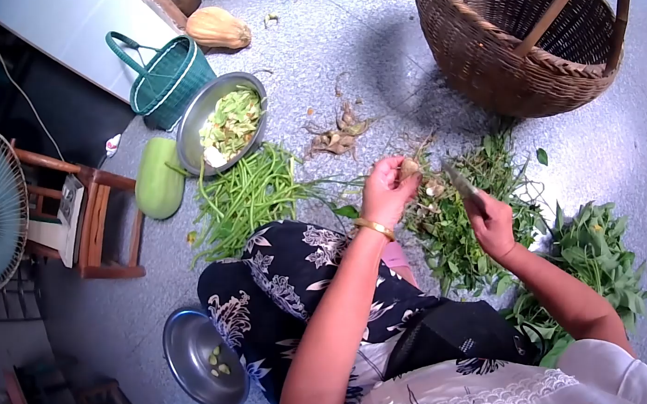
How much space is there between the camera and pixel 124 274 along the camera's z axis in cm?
80.9

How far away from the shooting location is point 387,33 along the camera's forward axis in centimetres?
78.7

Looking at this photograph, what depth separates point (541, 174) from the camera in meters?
0.605

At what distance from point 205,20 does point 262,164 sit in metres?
0.612

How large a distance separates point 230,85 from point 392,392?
2.934 feet

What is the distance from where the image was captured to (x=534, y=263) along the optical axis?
31.6cm

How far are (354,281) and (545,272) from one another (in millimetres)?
273

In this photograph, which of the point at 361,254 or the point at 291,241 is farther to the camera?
the point at 291,241

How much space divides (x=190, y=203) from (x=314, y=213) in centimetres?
44.1

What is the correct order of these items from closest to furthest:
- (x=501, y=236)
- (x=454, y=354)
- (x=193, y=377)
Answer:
1. (x=454, y=354)
2. (x=501, y=236)
3. (x=193, y=377)

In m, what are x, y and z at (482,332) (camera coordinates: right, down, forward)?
(0.197, 0.167, 0.291)

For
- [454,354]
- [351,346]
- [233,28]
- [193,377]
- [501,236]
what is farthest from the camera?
[233,28]

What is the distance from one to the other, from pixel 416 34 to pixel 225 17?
672 millimetres

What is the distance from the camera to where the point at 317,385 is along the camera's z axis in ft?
0.866

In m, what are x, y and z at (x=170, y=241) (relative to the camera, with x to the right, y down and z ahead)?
(-0.533, 0.130, 0.880)

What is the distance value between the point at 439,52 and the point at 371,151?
1.063ft

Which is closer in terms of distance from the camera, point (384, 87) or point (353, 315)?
point (353, 315)

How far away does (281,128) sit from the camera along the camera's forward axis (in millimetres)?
833

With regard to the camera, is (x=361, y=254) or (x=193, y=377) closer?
(x=361, y=254)

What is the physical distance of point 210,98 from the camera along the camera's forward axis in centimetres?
84.4

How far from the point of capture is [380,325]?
1.131 ft

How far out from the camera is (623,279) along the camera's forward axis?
32.3cm

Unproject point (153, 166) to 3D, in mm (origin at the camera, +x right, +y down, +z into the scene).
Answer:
(-520, -108, 749)
